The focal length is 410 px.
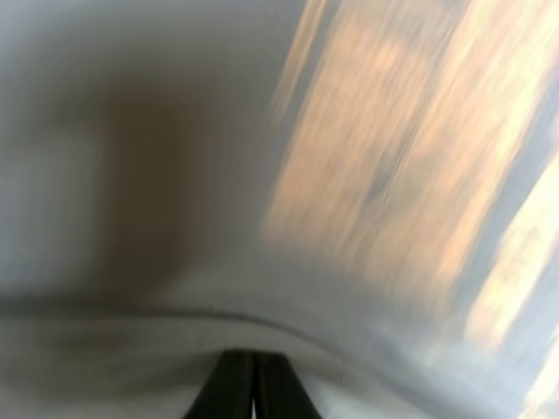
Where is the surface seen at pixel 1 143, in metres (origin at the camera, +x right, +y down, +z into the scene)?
(-0.058, -0.014, 0.081)

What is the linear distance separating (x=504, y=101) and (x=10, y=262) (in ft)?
0.370

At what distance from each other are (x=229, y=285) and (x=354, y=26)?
6.1 centimetres

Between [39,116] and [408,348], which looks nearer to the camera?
[39,116]

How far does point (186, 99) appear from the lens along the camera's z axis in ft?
0.270

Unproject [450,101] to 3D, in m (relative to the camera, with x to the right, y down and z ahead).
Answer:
(0.036, -0.022, 0.087)

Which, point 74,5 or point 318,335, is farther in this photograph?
point 318,335

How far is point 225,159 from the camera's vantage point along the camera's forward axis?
0.086m

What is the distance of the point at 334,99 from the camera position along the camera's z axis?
3.34 inches

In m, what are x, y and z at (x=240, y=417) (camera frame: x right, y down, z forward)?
(-0.006, 0.032, 0.062)

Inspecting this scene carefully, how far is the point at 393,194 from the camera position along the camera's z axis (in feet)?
0.299

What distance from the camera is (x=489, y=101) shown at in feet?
0.288

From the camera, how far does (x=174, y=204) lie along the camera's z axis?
87 millimetres

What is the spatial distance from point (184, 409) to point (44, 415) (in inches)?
1.38

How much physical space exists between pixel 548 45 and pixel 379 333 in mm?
72

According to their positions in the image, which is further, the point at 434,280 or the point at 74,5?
the point at 434,280

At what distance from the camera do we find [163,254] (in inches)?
3.53

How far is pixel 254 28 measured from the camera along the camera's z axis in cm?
8.0

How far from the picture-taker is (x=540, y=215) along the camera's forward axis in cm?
9.6

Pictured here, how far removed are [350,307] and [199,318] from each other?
0.036m

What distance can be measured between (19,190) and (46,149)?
0.44 inches
